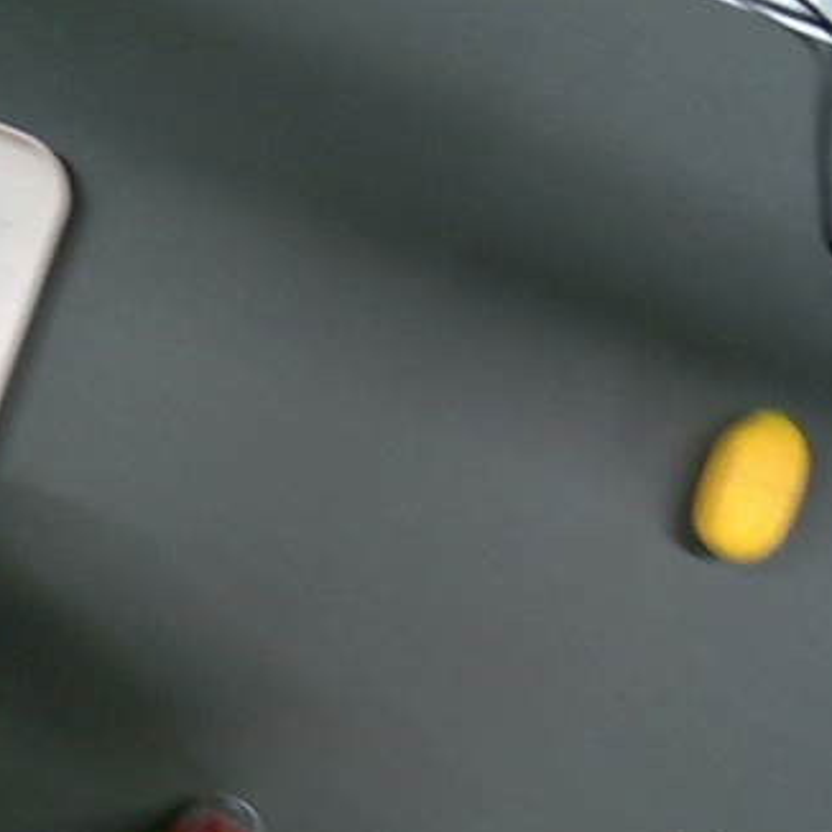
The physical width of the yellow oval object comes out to 58 mm.
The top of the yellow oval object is 46 mm above the table.
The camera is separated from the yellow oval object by 551 mm.
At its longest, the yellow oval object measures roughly 91 mm.
